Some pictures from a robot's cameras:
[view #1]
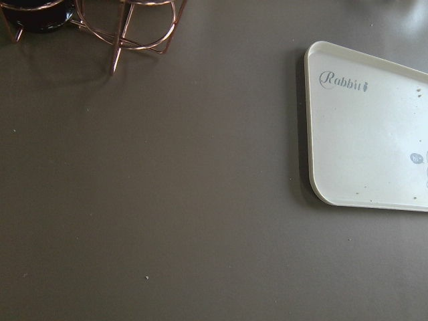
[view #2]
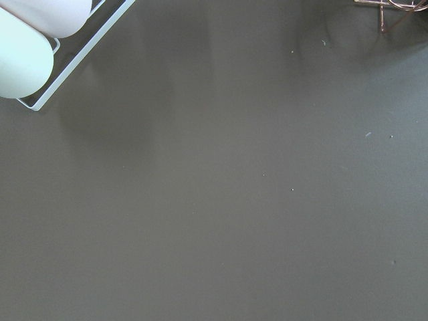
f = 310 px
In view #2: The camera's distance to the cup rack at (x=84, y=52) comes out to 390 mm.
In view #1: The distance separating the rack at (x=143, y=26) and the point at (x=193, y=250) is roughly 243 mm.
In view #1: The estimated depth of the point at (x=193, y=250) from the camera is 309 mm.
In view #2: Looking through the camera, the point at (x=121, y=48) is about 398 mm away.
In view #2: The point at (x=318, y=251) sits 393 mm from the camera.
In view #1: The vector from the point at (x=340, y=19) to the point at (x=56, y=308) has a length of 500 mm.
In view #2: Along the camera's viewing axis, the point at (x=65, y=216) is 374 mm out.
